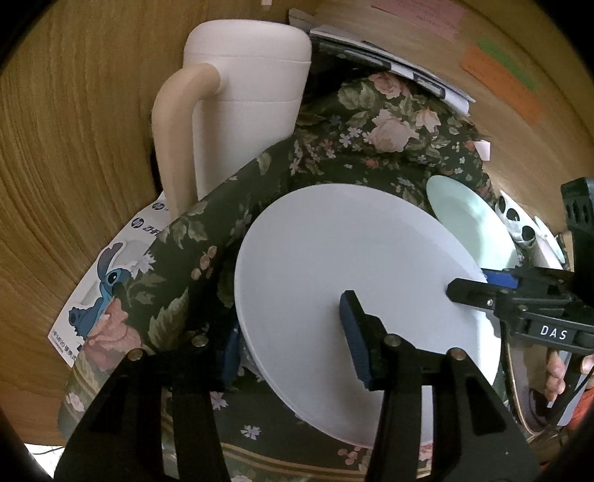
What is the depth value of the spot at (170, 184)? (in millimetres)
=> 95 mm
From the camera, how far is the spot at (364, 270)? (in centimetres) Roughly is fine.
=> 15 cm
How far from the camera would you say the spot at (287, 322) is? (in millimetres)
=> 106 mm
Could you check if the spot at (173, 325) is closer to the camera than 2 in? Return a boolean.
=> false
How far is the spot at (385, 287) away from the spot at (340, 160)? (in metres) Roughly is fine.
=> 0.17 m
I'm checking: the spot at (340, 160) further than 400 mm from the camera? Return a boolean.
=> false
